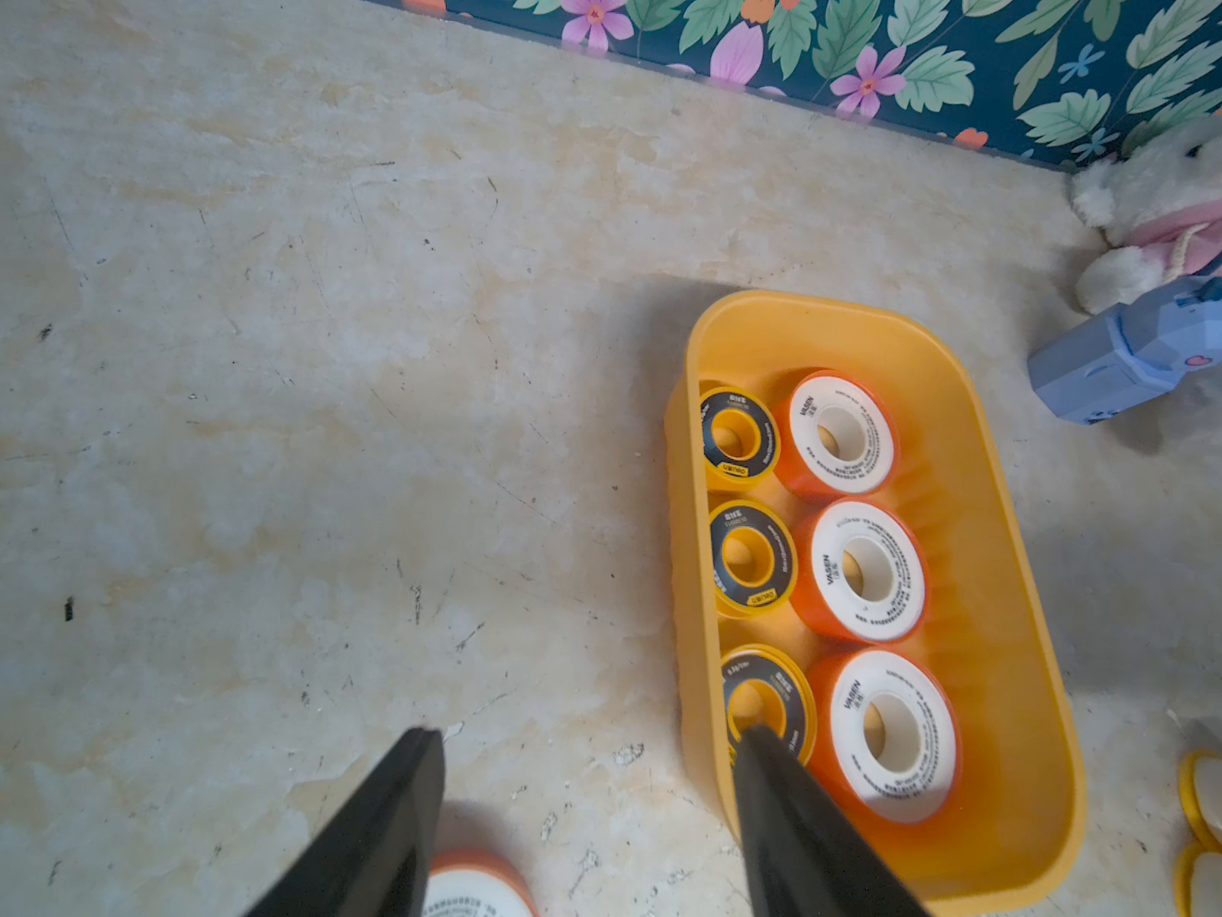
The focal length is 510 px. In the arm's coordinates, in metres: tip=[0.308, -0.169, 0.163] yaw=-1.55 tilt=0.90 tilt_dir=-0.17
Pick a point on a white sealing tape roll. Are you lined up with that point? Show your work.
White sealing tape roll: pixel (878, 695)
Where the gripper would land, going straight down: (522, 721)
Offset right in the image ≈ 0.168 m
Offset up in the image ≈ 0.009 m
Image right, in the arm's axes = (cos(yaw), sin(yaw)) = (cos(-1.55), sin(-1.55)) = (0.021, -1.000)
Image up, in the arm's axes = (-sin(yaw), cos(yaw)) = (1.000, 0.021)
Move = offset right × image right + offset up × image up = 0.168 × (0.021, -1.000) + 0.009 × (1.000, 0.021) = (0.013, -0.168) m
Goal = tip + move = (0.308, -0.169) + (0.013, -0.168) = (0.321, -0.337) m
Length of the move = √(0.013² + (-0.168)²) = 0.169 m
Lined up (within 0.02 m)? 0.169 ≥ 0.02, so no
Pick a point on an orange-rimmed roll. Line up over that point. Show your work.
Orange-rimmed roll: pixel (838, 434)
Where the gripper would land, going straight down: (522, 721)
Offset right in the image ≈ 0.164 m
Offset up in the image ≈ 0.134 m
Image right, in the arm's axes = (cos(yaw), sin(yaw)) = (cos(-1.55), sin(-1.55)) = (0.021, -1.000)
Image up, in the arm's axes = (-sin(yaw), cos(yaw)) = (1.000, 0.021)
Move = offset right × image right + offset up × image up = 0.164 × (0.021, -1.000) + 0.134 × (1.000, 0.021) = (0.137, -0.161) m
Goal = tip + move = (0.308, -0.169) + (0.137, -0.161) = (0.445, -0.330) m
Length of the move = √(0.137² + (-0.161)²) = 0.211 m
Lined up already (within 0.02 m)? 0.211 ≥ 0.02, so no
